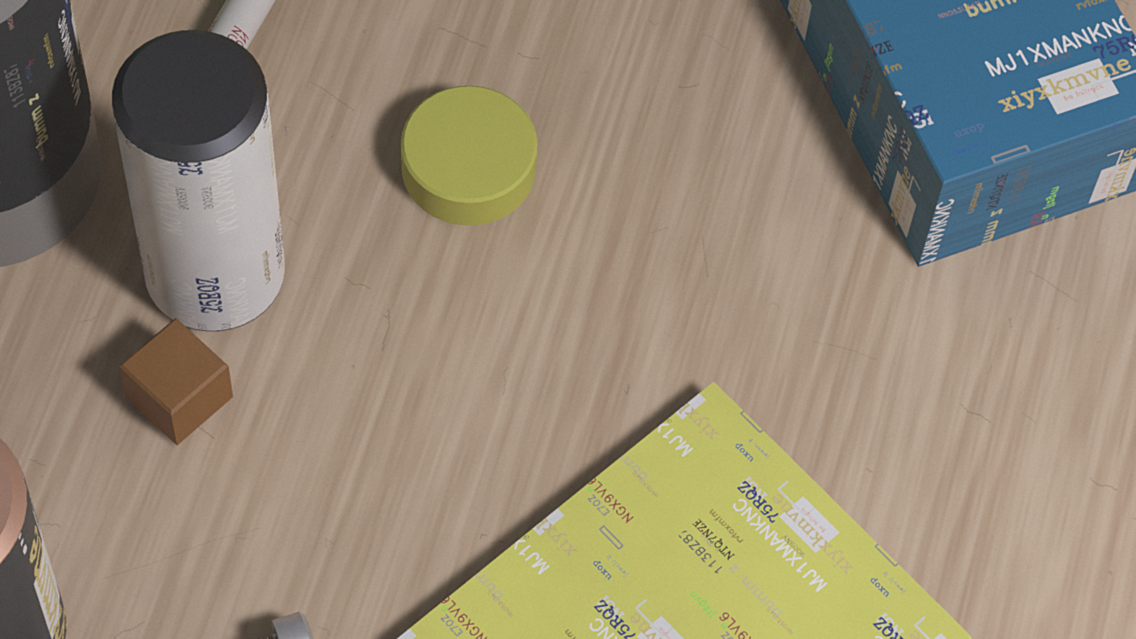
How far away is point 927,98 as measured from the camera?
3.586 ft

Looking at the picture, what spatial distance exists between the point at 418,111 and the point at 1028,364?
253 mm

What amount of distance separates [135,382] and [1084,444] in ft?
1.159

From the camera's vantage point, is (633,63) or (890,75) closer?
(890,75)

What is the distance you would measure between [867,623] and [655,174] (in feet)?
0.674

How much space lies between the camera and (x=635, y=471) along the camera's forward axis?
3.528 ft

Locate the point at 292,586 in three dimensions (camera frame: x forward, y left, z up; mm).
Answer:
(1065, 100, -97)

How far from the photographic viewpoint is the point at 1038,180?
1108 mm

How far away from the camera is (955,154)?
108.2cm

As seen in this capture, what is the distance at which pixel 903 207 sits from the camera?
112.8 cm

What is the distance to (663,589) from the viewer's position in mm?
1055

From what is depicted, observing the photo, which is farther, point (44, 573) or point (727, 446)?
point (727, 446)

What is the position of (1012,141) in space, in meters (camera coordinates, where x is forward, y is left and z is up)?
(1.086, -0.164, 0.066)

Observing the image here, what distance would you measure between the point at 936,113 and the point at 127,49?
32.2cm

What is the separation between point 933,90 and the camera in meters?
1.095

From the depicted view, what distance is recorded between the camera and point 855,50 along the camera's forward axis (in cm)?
112.1

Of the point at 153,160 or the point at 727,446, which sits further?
the point at 727,446
